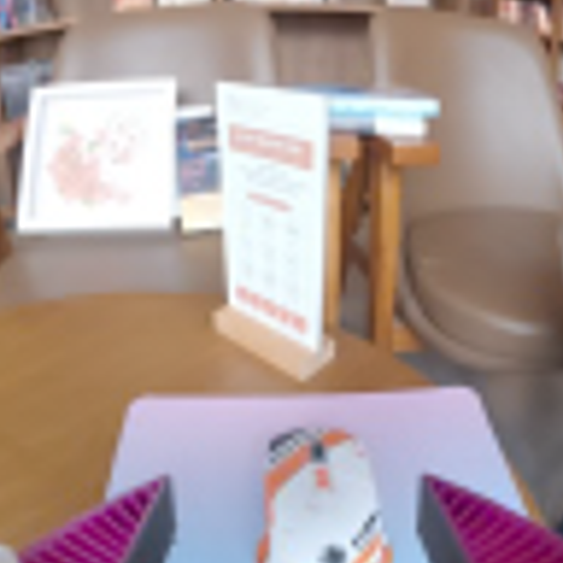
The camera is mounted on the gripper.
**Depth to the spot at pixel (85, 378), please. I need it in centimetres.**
The depth of the spot at pixel (85, 378) is 39.0 centimetres.

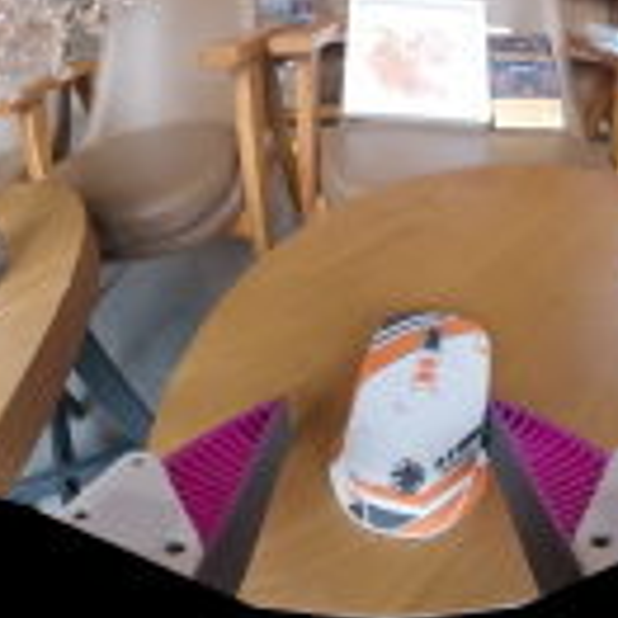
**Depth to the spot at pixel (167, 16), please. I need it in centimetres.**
The depth of the spot at pixel (167, 16) is 75.4 centimetres.

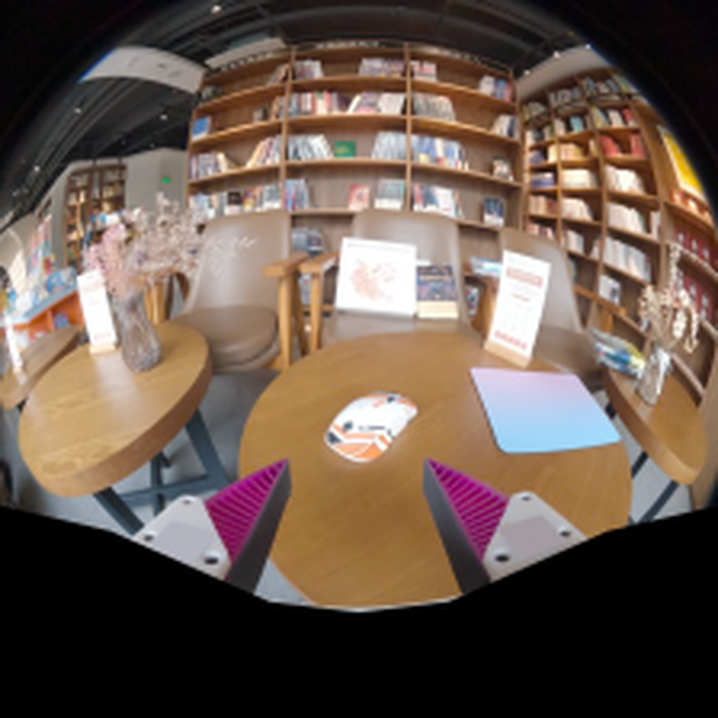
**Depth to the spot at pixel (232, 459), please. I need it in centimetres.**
The depth of the spot at pixel (232, 459) is 90.5 centimetres.

